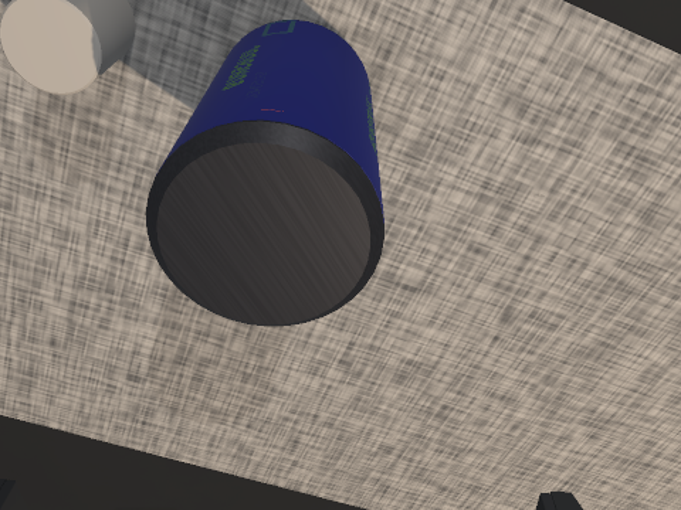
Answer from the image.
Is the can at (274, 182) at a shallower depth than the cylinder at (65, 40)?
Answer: Yes.
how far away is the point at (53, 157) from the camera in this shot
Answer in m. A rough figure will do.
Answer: 0.29
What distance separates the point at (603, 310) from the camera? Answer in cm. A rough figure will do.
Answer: 33
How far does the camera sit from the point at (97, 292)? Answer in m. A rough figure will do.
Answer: 0.33
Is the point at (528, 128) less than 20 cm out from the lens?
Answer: No.
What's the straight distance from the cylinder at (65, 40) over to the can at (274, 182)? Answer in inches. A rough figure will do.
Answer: 4
